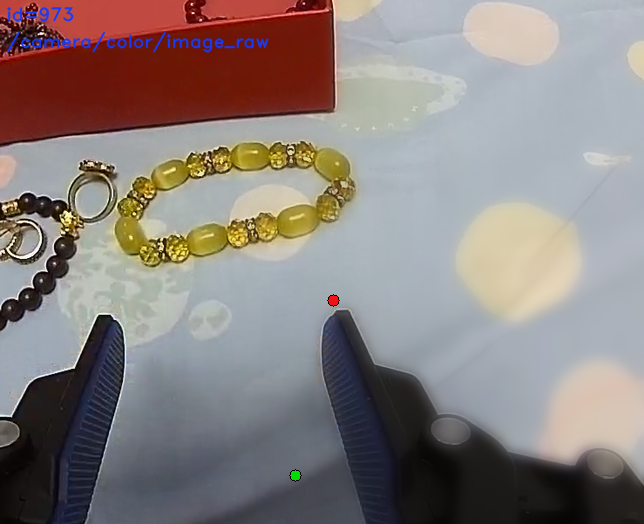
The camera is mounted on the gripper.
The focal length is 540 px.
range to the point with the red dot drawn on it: 174 millimetres.
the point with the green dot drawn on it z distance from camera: 150 millimetres.
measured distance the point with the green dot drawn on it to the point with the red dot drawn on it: 57 millimetres.
